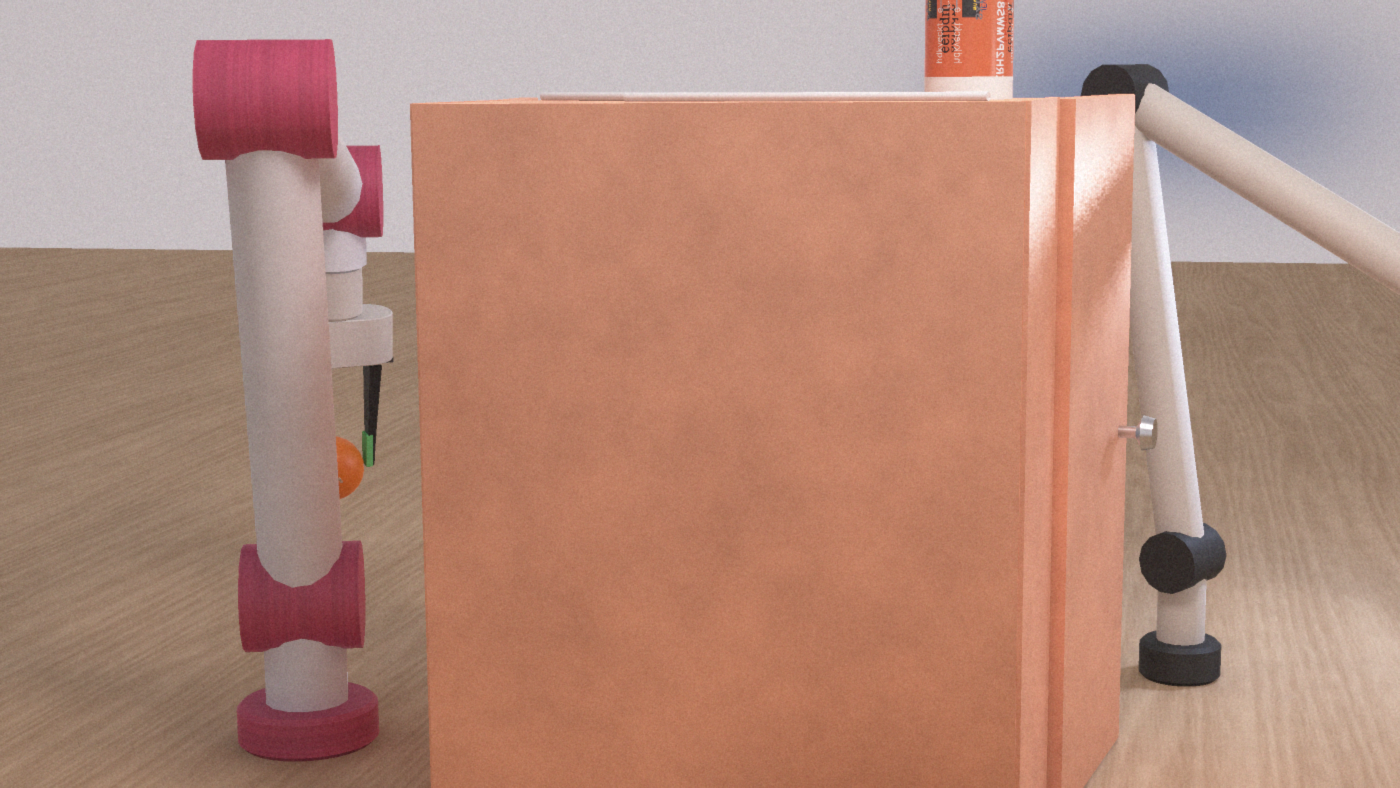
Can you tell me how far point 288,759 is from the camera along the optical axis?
161.3 centimetres

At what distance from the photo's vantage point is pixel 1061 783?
4.800 feet

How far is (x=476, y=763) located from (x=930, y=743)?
1.058 feet

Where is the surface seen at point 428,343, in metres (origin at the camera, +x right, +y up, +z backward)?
(-0.185, 0.034, -1.359)

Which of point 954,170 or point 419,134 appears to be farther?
point 419,134

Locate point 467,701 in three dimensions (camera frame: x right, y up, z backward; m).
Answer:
(-0.162, -0.214, -1.393)

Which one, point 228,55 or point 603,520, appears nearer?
point 603,520

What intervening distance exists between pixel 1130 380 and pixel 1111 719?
2017 millimetres

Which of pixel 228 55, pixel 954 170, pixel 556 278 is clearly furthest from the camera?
pixel 228 55

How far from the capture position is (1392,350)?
3.919 meters

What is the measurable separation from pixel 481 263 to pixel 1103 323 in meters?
0.482

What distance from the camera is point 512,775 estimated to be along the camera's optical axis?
1392 millimetres

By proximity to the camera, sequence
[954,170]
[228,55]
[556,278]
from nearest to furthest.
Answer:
[954,170], [556,278], [228,55]

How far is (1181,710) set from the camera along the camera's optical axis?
67.95 inches

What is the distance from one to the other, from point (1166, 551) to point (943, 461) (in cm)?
58.1

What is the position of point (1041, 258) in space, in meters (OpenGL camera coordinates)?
(0.224, 0.089, -1.310)

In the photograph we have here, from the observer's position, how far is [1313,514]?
2.481 m

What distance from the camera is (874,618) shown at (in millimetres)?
1302

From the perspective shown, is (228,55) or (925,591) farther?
(228,55)

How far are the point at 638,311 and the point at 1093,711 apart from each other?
20.36 inches

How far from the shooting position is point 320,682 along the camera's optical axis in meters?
1.631

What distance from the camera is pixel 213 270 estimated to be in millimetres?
5755

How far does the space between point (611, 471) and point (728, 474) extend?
8.1 cm
